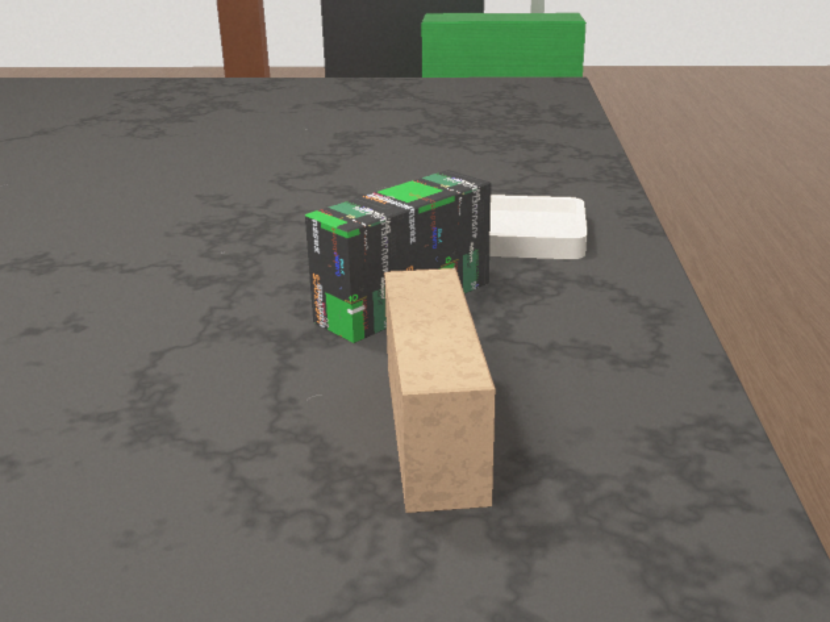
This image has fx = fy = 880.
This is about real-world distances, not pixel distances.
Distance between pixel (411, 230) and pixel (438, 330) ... 4 inches
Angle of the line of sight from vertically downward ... 63 degrees
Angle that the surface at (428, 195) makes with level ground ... 1 degree
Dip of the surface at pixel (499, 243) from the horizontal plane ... 90 degrees
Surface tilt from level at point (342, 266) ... 90 degrees
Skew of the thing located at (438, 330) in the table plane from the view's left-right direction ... 85 degrees
